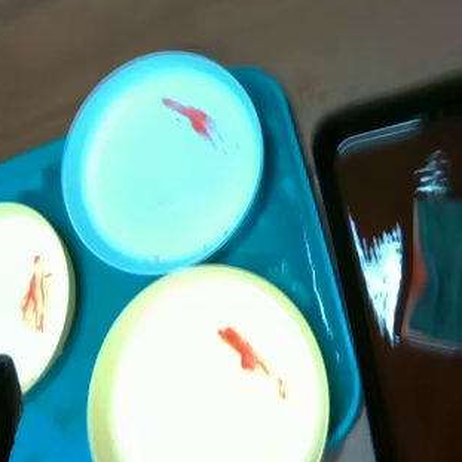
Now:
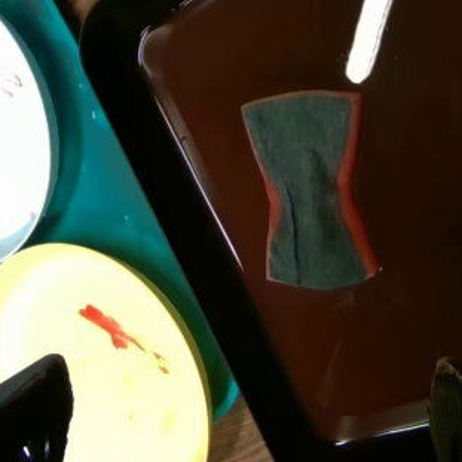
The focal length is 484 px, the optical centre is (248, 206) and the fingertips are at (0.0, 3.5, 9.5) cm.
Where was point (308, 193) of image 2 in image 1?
[457, 270]
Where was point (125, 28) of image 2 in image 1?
[340, 131]
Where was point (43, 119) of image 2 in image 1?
[249, 176]
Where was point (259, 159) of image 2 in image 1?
[418, 240]
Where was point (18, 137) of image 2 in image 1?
[219, 185]
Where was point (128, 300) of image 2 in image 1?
[269, 328]
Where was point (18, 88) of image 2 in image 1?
[235, 151]
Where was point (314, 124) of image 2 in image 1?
out of view
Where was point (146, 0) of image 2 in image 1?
[364, 117]
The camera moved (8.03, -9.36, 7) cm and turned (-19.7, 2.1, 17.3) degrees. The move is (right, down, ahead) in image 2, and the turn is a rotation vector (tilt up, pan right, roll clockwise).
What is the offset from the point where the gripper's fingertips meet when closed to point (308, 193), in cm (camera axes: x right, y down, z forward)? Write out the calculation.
Match in image 1: (457, 270)
Lens distortion: small
Without the rotation = (457, 270) rotated by (19.7, -2.1, -17.3) degrees = (428, 40)
Shift in y = 40 - 193 = -153 px
Pixels from centre = 40 - 206 = -166 px
Depth = (focal length * move down - pixels from centre * move ahead) / shift = (484 * (-9.36) - (-166) * 7) / (-153) = (-4530.24 - (-1162)) / (-153) = -3368.24 / (-153) = 22.0 cm
Right of the camera = (x - centre x) * depth / focal length = (308 - 248) * 22.0 / 484 = 2.7 cm
Down from the camera = (y - centre y) * depth / focal length = (193 - 206) * 22.0 / 484 = -0.6 cm
Offset = (right, down, depth) - fingertips = (2.7, -0.6, 22.0) - (0.0, 3.5, 9.5) = (2.7, -4.1, 12.5) cm
Between the fingers? no
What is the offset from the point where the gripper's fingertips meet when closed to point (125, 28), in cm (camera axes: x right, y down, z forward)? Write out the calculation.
Match in image 1: (340, 131)
Lens distortion: small
Without the rotation = (340, 131) rotated by (19.7, -2.1, -17.3) degrees = (276, -79)
Shift in x = 276 - 125 = 151 px
Pixels from centre = 276 - 248 = 28 px
Depth = (focal length * move right - pixels from centre * move ahead) / shift = (484 * 8.03 - 28 * 7) / 151 = (3886.52 - 196) / 151 = 3690.52 / 151 = 24.4 cm
Right of the camera = (x - centre x) * depth / focal length = (125 - 248) * 24.4 / 484 = -6.2 cm
Down from the camera = (y - centre y) * depth / focal length = (28 - 206) * 24.4 / 484 = -9.0 cm
Offset = (right, down, depth) - fingertips = (-6.2, -9.0, 24.4) - (0.0, 3.5, 9.5) = (-6.2, -12.5, 14.9) cm
Between the fingers? no
